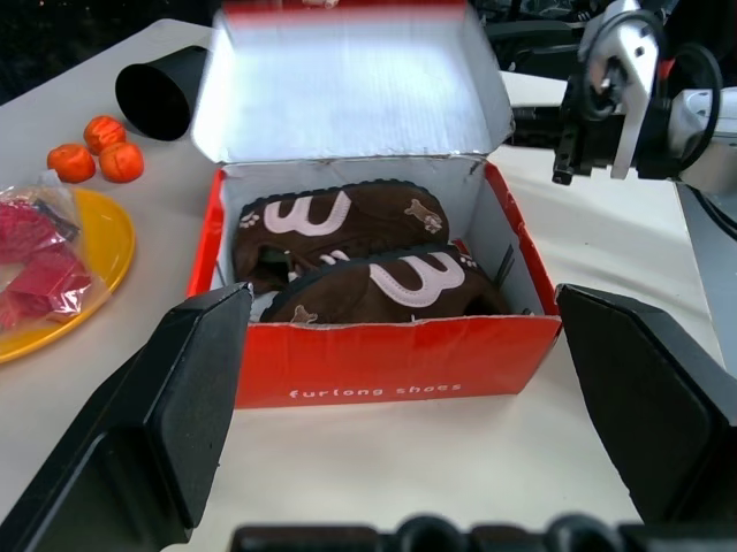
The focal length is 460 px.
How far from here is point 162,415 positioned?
6.0 centimetres

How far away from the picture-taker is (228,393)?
0.085 m

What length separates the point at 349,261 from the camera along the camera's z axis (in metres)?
0.293

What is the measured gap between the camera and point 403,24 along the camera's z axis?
0.386 m

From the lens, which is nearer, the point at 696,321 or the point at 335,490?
the point at 335,490

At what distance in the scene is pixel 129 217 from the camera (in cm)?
38.4

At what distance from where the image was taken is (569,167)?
12.44 inches

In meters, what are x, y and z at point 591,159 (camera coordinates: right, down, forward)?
(0.153, -0.081, 0.308)

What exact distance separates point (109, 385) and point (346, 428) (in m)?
0.229

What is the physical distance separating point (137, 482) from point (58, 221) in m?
0.367

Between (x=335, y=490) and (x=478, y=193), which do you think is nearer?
(x=335, y=490)

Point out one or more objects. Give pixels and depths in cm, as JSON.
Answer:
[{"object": "shoebox", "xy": [375, 374], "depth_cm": 26.3}]

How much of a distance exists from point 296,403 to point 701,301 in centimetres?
33.2

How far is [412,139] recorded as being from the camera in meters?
0.339

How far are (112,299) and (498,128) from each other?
319 mm

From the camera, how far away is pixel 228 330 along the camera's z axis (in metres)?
0.087

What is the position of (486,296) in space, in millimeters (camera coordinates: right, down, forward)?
(78, 12, 297)
